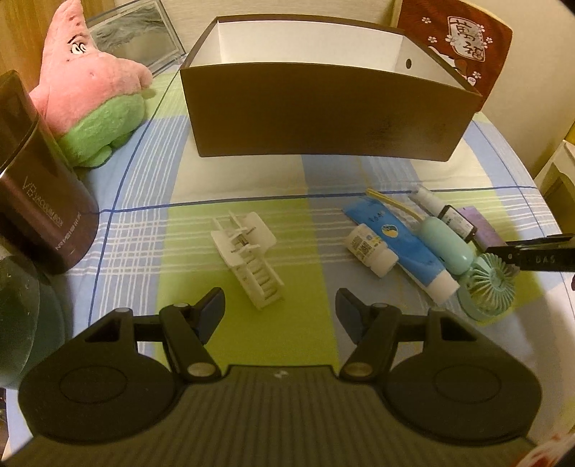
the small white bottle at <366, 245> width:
26 mm.
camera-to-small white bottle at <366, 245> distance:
224 mm.
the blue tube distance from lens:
218 mm.
